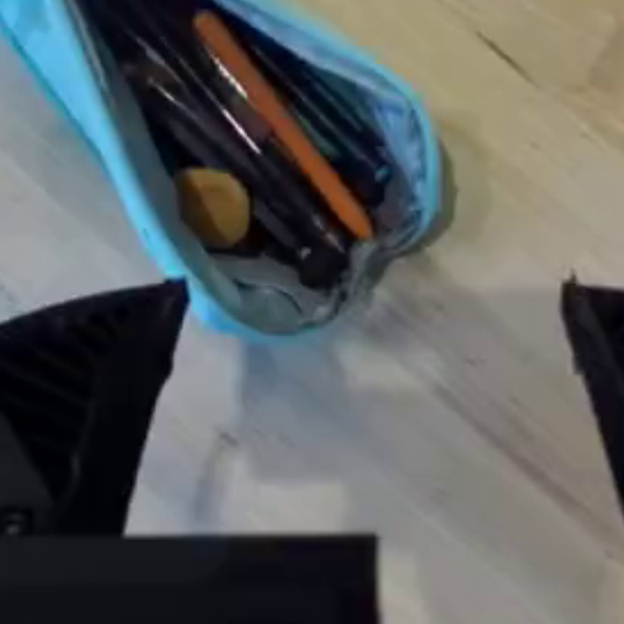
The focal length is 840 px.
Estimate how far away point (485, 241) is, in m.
0.372
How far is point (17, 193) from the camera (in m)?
0.384
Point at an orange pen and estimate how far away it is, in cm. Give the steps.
Location: (216, 35)
Edges: (197, 12), (370, 237)
Size in the image = sqrt((370 - 197)^2 + (237 - 12)^2) = 284 px
True size ≈ 11.4 cm
Depth = focal length * true size / size in the image = 840 * 11.4 / 284 = 33.7 cm
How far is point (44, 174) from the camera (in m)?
0.384
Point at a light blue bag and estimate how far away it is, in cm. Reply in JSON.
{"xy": [252, 302], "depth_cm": 30.8}
